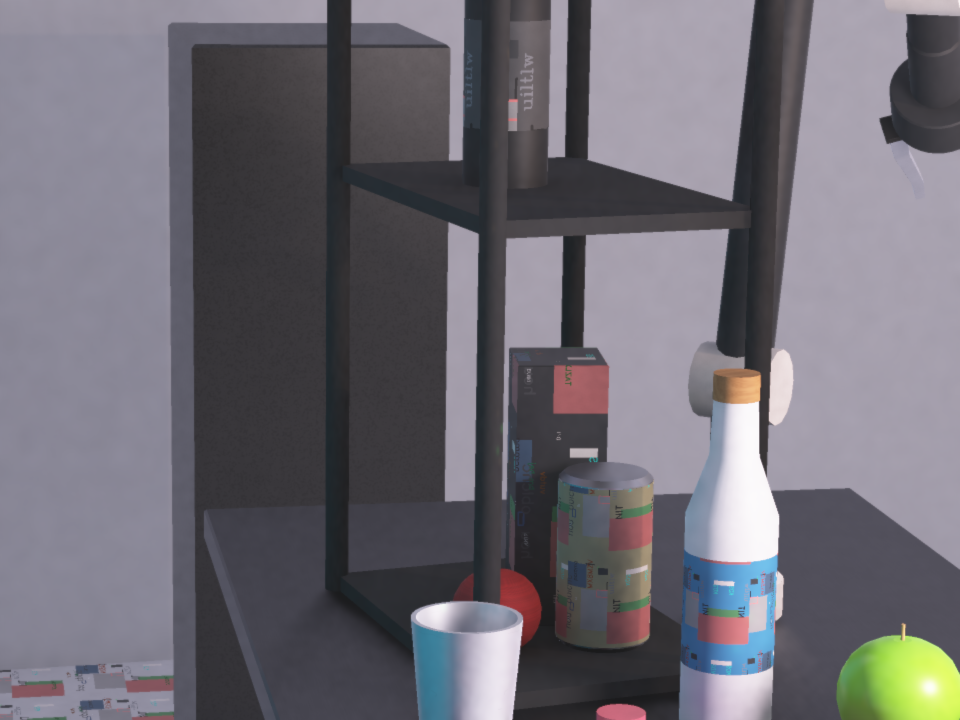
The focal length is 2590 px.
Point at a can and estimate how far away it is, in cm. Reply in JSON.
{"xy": [604, 556], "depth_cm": 177.3}
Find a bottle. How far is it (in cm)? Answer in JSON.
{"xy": [730, 566], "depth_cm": 164.1}
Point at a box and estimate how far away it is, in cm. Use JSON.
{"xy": [546, 447], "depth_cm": 182.5}
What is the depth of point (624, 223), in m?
1.669
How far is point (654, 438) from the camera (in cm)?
431.7
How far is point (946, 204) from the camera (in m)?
4.367
